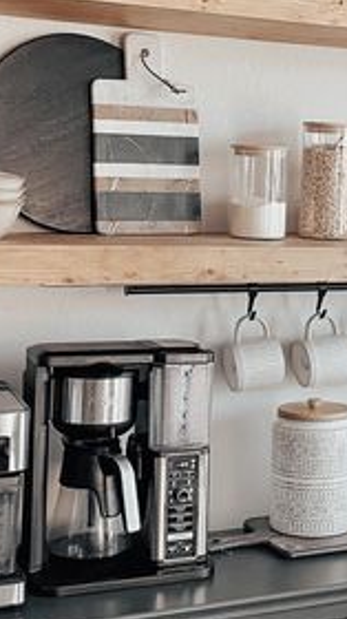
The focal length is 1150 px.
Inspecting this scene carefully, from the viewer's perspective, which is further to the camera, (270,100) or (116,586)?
(270,100)

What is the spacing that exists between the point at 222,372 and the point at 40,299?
1.29ft

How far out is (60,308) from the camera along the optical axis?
2100 mm

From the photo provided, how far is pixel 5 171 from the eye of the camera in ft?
6.60

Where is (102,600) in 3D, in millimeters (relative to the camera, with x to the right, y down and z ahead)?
(-109, 453, 1836)

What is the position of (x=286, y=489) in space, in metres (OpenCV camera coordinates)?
(0.21, 0.33, 2.13)

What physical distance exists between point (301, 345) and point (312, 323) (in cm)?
8

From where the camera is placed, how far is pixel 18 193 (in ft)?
6.01

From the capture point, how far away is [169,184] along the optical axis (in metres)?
2.11

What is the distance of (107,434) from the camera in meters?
1.91

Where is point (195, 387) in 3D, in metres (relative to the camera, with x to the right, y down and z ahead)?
(0.04, 0.13, 1.97)

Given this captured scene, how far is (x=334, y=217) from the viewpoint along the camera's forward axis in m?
2.11

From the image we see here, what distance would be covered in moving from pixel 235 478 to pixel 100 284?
1.98 feet

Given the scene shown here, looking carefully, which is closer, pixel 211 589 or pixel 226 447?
pixel 211 589

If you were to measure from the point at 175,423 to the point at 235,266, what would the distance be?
0.28 metres

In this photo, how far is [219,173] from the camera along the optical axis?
2200mm

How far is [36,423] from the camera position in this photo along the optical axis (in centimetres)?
187

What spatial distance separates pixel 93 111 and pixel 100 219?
0.65ft

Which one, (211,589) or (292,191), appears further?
(292,191)

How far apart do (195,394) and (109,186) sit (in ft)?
1.34

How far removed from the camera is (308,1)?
196 centimetres
